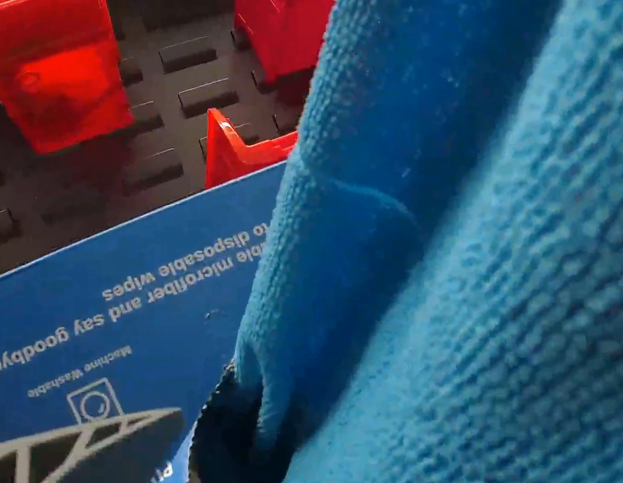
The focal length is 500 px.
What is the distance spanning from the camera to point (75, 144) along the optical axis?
43.3 centimetres

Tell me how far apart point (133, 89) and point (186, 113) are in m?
0.05

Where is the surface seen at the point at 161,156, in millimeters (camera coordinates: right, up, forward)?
(-132, 76, 442)

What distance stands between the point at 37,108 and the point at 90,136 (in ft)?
0.22

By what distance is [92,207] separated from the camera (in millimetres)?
420

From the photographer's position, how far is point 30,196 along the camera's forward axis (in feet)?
1.35

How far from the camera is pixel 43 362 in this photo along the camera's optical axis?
15.3 centimetres

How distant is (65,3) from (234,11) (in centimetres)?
20.3

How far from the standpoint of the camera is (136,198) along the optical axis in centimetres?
42.9

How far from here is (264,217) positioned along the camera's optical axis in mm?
180

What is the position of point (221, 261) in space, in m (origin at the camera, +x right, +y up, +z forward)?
(-0.031, -0.007, 0.173)

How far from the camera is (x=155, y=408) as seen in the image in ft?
0.51

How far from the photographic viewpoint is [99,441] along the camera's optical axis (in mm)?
83

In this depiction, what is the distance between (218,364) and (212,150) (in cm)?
19.7

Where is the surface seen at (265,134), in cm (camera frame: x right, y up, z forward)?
(-4.3, 10.0, 46.9)

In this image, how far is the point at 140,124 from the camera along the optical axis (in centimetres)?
44.7
